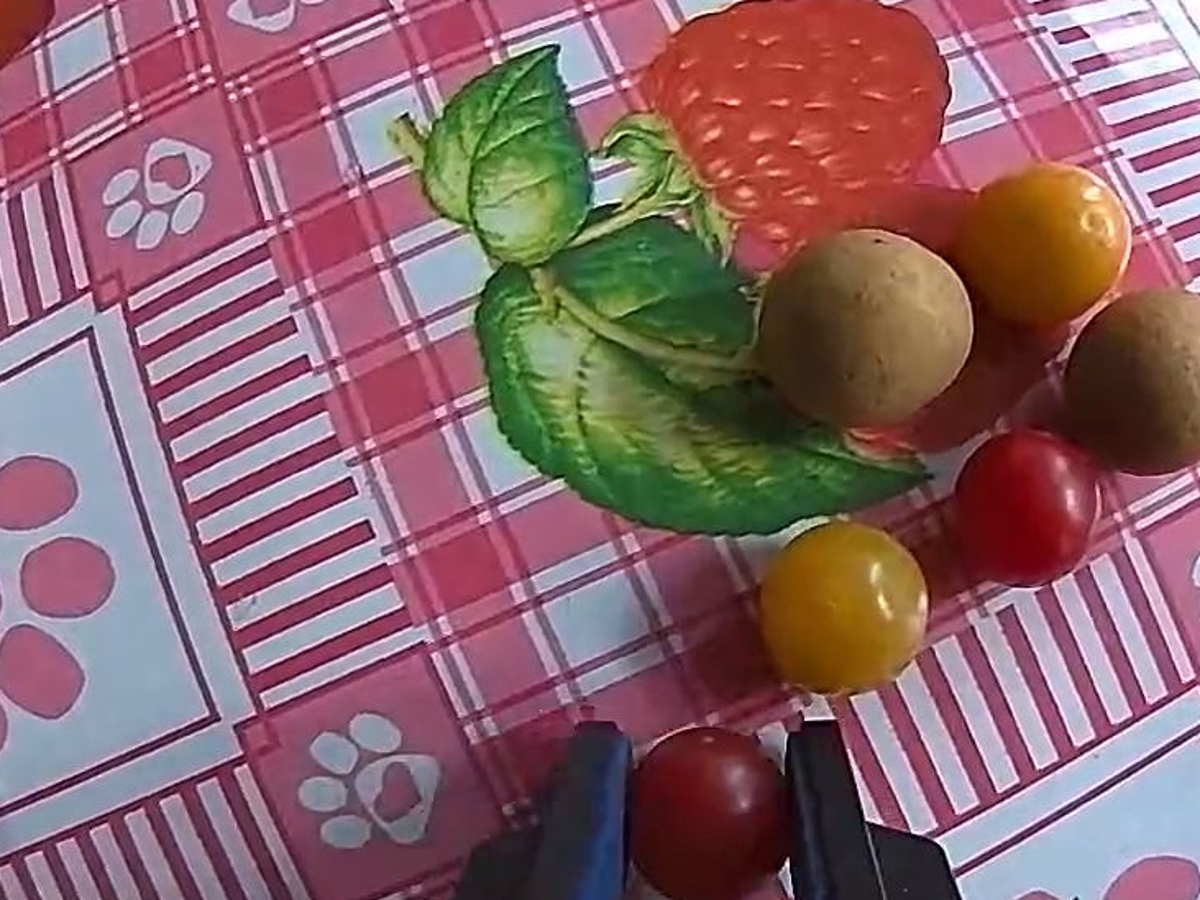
> gripper aperture needed for the yellow tomato near (841, 596)? Measure in centimetres.
2.0 centimeters.
> Could you tell me how far apart the yellow tomato near (841, 596) and the red cherry tomato near (1023, 491) really are?
1) 2.7 centimeters
2) 5.1 centimeters
1
> How far from the camera would you say the yellow tomato near (841, 596) is?
1) 11.7 centimeters
2) 17.2 centimeters
3) 25.2 centimeters
4) 37.1 centimeters
1
